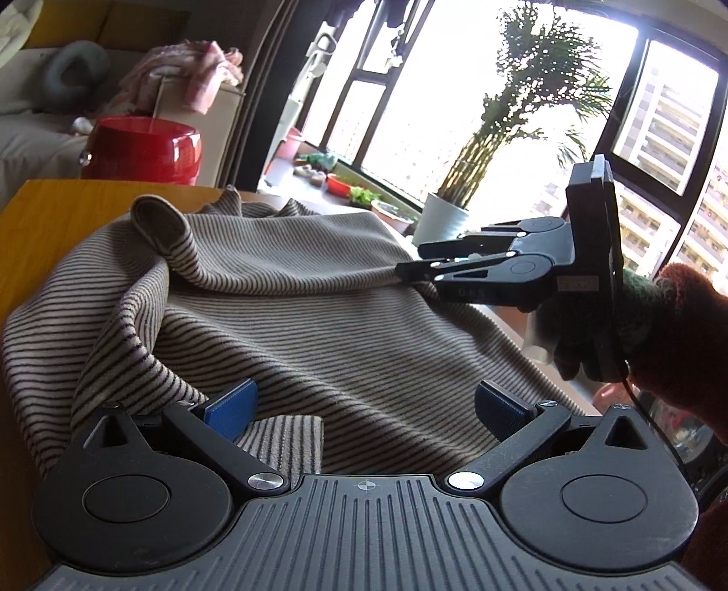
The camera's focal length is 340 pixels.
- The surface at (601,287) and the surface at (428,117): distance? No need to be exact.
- 281 centimetres.
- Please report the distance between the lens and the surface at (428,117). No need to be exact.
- 252 centimetres.
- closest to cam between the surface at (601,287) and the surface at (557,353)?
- The surface at (601,287).
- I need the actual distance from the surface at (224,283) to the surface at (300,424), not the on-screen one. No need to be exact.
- 11 centimetres.
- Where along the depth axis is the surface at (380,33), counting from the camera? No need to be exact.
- 271 centimetres.
